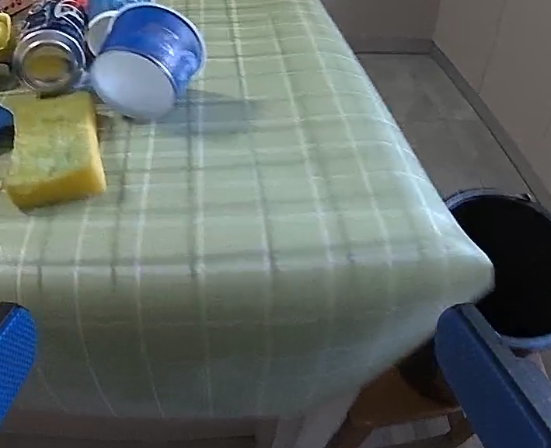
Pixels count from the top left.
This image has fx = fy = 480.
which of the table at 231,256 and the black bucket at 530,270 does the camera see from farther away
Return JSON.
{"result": "black bucket"}
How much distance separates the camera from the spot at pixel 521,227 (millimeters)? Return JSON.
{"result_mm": 602}
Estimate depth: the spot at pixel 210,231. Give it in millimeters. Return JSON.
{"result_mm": 279}
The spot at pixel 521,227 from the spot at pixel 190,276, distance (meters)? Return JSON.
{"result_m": 0.518}
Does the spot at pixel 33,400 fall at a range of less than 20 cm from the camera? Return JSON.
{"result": false}
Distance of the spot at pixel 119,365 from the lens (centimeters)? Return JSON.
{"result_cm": 27.3}
